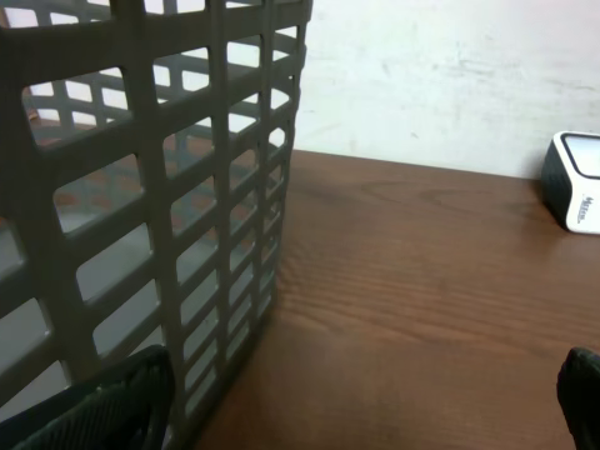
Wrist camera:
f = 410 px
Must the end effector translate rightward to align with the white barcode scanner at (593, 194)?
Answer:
yes
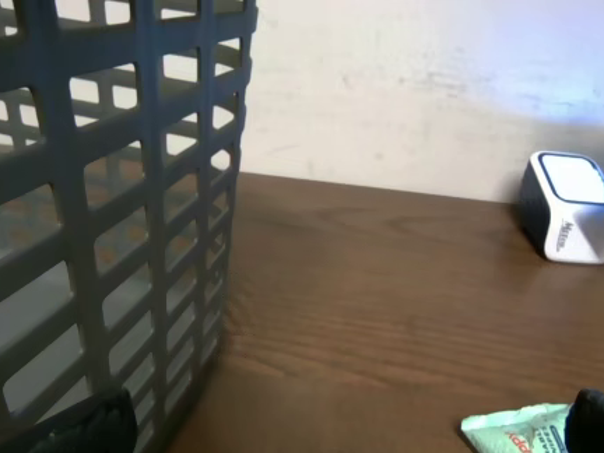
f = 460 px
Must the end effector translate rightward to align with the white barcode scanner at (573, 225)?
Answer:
yes
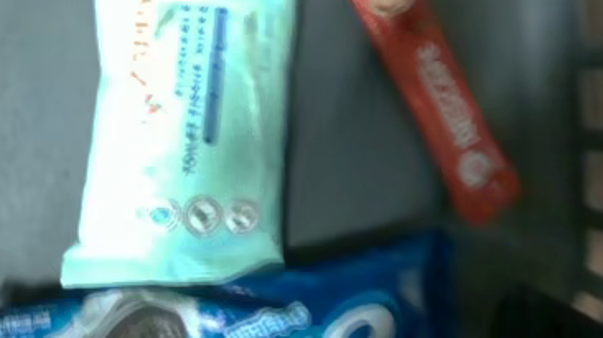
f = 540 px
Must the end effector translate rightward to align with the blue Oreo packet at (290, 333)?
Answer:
yes
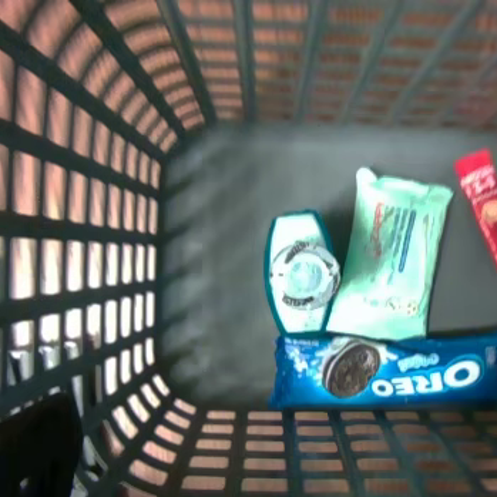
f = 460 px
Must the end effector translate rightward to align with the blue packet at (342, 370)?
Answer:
yes
